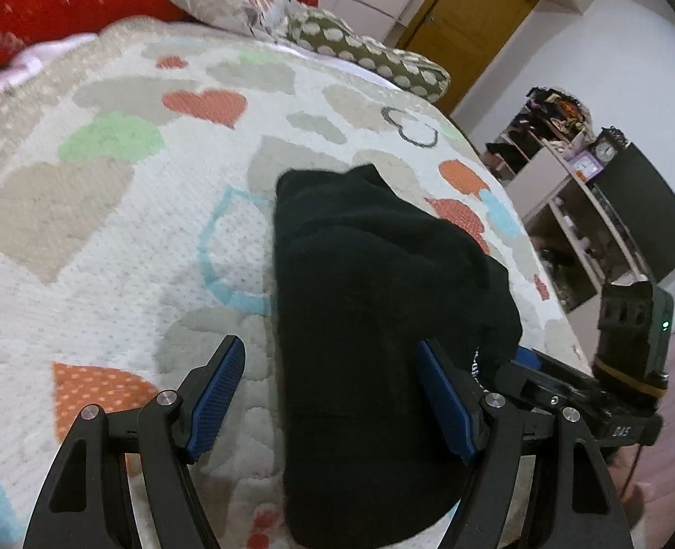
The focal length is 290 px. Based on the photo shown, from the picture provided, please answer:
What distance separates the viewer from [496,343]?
0.531ft

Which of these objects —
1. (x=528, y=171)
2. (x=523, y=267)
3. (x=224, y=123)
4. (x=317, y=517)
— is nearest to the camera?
(x=317, y=517)

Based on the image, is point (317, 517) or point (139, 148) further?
point (139, 148)

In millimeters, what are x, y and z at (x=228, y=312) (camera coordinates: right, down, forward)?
(-54, 19, 136)

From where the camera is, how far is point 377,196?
16.7 centimetres

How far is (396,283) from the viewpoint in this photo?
5.43 inches

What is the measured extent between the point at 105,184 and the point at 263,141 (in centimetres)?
14.0

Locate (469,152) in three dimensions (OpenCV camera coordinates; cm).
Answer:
(26.6, -24.3, 49.8)

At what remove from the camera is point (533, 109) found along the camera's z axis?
4.903 feet

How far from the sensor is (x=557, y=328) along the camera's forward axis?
0.30 metres

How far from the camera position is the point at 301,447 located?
0.10 m

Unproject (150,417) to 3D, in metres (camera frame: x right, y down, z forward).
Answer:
(-0.051, 0.040, 0.060)

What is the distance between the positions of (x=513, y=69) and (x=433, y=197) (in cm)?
296.1

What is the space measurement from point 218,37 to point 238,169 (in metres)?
0.42

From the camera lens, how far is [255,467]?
0.10 m

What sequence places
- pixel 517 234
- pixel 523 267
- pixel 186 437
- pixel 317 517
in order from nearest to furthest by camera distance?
pixel 186 437
pixel 317 517
pixel 523 267
pixel 517 234

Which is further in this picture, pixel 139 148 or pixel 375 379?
pixel 139 148

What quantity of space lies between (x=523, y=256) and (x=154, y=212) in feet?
1.41

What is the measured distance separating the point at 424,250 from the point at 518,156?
2182 millimetres

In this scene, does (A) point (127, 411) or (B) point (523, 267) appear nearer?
(A) point (127, 411)

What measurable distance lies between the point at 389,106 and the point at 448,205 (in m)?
0.24

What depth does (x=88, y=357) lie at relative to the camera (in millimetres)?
88

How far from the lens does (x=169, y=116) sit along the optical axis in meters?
0.20
